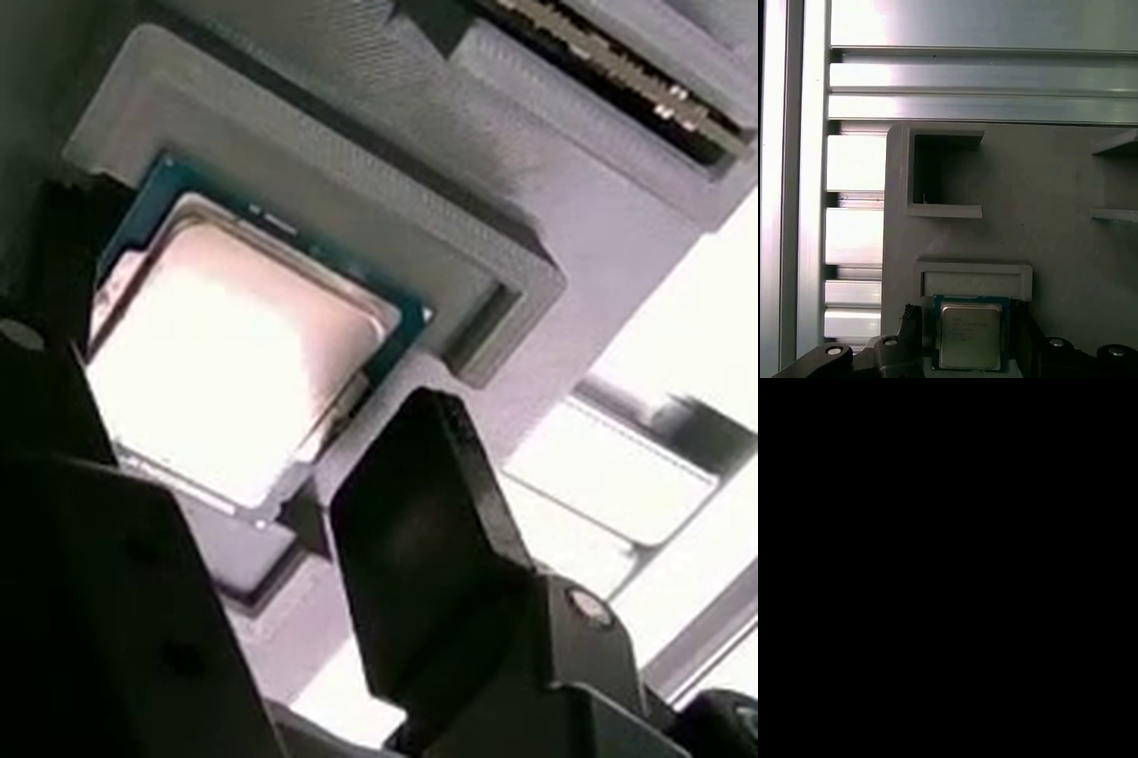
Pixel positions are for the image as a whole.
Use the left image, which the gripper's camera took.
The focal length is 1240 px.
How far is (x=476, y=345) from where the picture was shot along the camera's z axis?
0.152 metres

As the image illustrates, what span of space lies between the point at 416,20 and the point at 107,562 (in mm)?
76

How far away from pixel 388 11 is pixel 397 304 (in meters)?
0.033

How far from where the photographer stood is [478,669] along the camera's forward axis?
0.396ft

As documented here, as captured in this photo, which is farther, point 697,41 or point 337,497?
point 337,497

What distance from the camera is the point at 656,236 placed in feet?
0.532

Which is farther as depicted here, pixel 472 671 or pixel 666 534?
pixel 666 534

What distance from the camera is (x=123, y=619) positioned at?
0.263 ft

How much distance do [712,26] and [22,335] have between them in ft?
0.286

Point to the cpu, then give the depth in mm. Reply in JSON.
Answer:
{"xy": [229, 347], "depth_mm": 144}

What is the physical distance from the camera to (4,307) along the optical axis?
0.115 meters

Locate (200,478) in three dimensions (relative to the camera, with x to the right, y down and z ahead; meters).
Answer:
(-0.022, 0.012, 0.153)

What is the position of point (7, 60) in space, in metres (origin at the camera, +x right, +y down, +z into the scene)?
(-0.042, -0.036, 0.136)

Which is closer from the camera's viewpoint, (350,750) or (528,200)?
(350,750)

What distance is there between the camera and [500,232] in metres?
0.147

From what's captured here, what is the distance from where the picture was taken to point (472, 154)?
15.1 cm

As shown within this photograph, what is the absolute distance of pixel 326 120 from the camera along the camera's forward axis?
5.60 inches

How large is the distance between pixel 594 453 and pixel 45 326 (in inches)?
3.74
